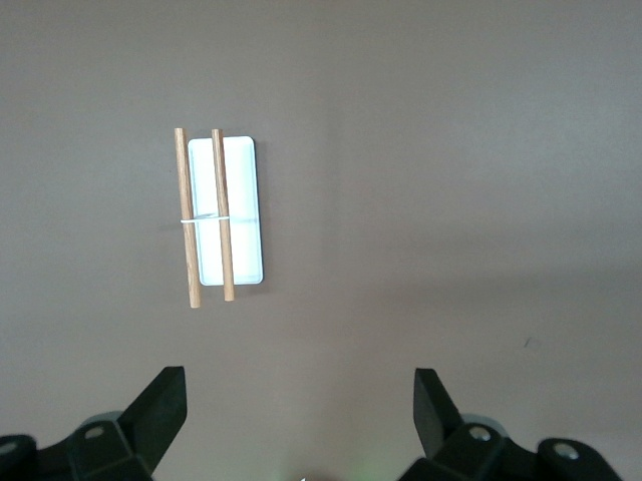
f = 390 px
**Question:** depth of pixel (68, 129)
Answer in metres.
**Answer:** 0.638 metres.

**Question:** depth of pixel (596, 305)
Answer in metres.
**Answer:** 0.653 metres.

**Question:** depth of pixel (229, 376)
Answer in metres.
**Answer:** 0.685 metres.

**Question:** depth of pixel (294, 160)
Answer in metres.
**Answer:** 0.635 metres.

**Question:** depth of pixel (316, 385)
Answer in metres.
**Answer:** 0.682 metres.

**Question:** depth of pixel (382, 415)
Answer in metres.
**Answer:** 0.686 metres.

